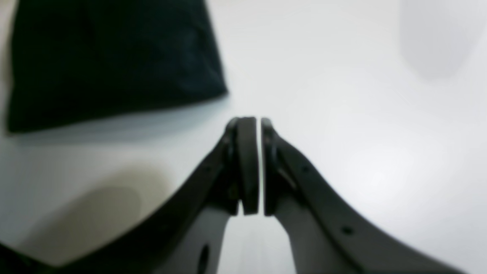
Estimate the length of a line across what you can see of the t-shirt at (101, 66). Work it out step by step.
True size ≈ 16.9 cm
Opposite edges: (11, 66), (221, 66)
Size in pixels = 221 − 11 = 210 px
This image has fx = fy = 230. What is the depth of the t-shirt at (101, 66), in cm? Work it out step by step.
Distance from the camera = focal length × true size ÷ size in pixels = 230 × 16.9 ÷ 210 = 18.5 cm
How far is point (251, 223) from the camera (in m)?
0.17
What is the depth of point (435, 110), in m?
0.22
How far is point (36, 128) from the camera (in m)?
0.17
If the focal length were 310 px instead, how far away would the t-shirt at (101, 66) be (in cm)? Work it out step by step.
Distance from the camera = focal length × true size ÷ size in pixels = 310 × 16.9 ÷ 210 = 24.9 cm
